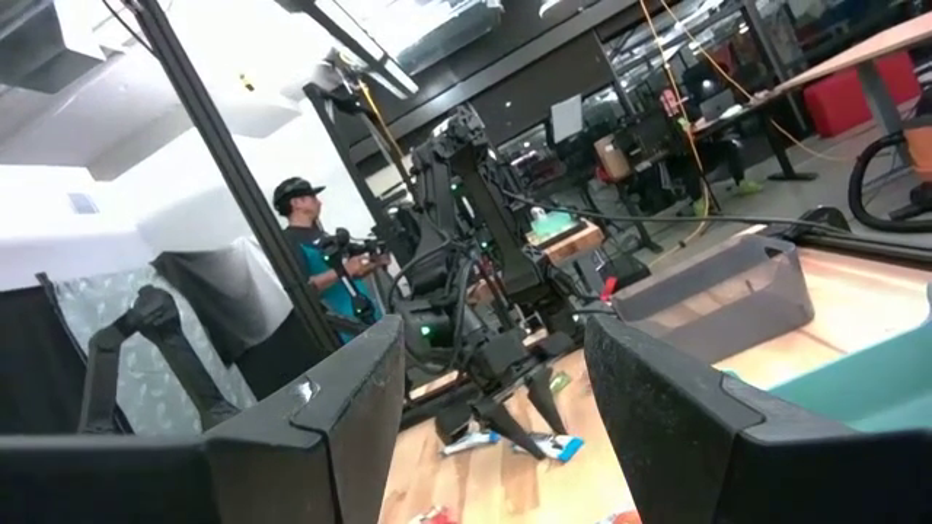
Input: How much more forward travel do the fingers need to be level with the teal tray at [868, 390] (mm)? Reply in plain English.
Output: About 187 mm along the axis.
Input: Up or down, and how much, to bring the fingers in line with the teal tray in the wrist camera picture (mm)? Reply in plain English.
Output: Around 152 mm down, I think.
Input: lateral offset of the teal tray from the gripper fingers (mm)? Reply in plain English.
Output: 278 mm to the right, more or less.
